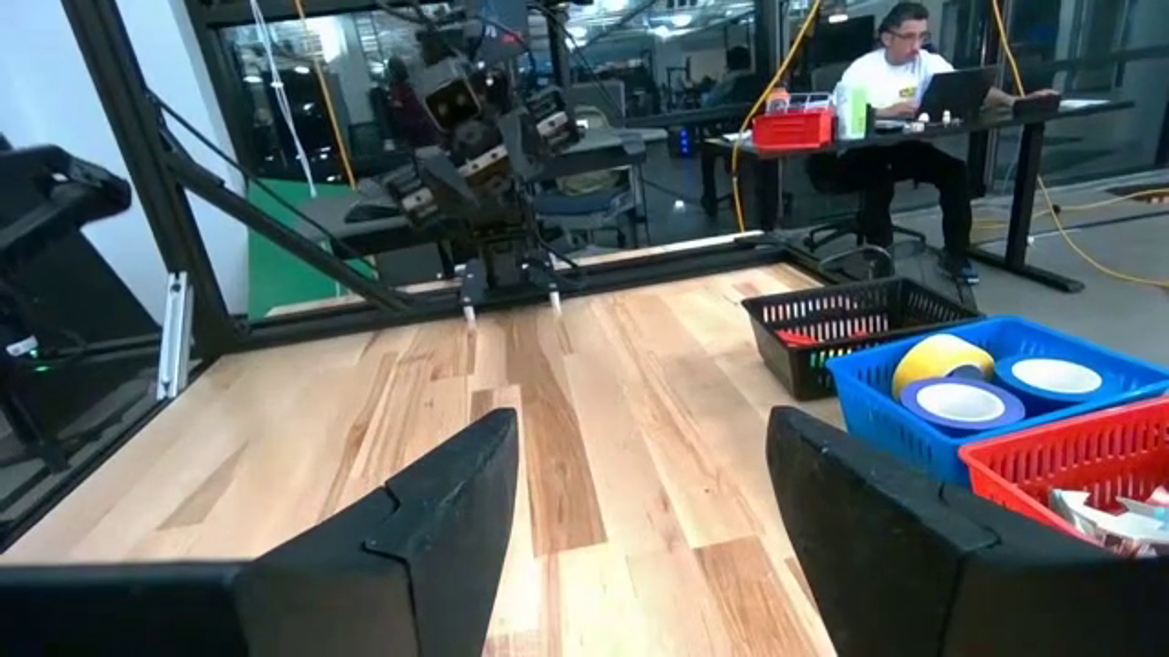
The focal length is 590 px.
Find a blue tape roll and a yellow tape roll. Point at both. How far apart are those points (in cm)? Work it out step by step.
Blue tape roll: at (968, 407), depth: about 33.3 cm
Yellow tape roll: at (943, 354), depth: about 37.7 cm
Offset across the image: about 3.1 cm
Depth offset = 37.7 - 33.3 = 4.4 cm
Straight-line distance = sqrt(offset across the image^2 + depth offset^2) = sqrt(3.1^2 + 4.4^2) = 5.4 cm
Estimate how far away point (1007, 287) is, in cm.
278.7
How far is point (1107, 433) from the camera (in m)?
0.309
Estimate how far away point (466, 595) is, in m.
0.076
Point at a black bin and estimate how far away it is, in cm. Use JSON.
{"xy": [859, 316], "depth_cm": 53.1}
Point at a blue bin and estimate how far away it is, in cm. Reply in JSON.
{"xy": [879, 420], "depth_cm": 35.6}
